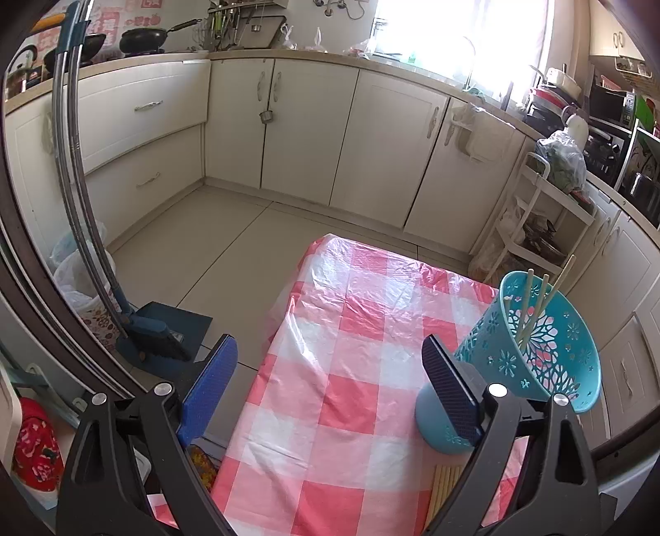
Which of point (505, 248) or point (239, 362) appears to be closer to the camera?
point (239, 362)

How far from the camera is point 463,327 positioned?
31.7 cm

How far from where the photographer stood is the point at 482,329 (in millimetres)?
148

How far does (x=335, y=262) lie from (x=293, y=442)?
0.24 meters

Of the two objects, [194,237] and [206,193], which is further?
[206,193]

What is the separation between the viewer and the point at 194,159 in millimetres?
1096

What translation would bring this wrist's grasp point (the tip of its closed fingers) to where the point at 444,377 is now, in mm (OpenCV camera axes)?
(46, 8, -45)

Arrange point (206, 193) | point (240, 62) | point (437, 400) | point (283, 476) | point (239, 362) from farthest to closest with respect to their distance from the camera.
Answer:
point (206, 193) → point (240, 62) → point (239, 362) → point (437, 400) → point (283, 476)

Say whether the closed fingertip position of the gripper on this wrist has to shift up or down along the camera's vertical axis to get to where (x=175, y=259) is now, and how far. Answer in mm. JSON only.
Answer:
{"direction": "up", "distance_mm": 68}

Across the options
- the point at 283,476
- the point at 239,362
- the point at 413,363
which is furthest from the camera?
the point at 239,362

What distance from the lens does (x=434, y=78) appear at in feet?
3.51

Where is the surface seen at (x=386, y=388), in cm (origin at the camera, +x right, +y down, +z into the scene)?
(6.0, 12.5, 23.7)

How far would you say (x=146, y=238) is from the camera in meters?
0.90

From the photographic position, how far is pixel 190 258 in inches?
34.74

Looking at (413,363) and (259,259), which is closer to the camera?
(413,363)

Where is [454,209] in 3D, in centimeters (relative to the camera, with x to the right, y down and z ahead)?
(56.2, -26.0, 100.9)

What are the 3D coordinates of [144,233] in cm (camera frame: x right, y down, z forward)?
(-83.3, -15.5, 92.4)

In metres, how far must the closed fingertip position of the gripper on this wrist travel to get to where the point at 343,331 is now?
0.15

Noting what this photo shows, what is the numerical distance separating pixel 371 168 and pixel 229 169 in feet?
2.38

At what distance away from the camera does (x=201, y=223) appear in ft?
3.43

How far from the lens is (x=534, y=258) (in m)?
0.76

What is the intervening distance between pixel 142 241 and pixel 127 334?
649mm

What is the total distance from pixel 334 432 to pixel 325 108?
3.481 feet

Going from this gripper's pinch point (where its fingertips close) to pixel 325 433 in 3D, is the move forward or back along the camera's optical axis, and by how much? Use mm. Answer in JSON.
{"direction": "forward", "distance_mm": 62}

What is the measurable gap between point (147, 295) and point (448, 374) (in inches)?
36.44

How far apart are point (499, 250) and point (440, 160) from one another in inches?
17.24

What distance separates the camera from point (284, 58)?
773mm
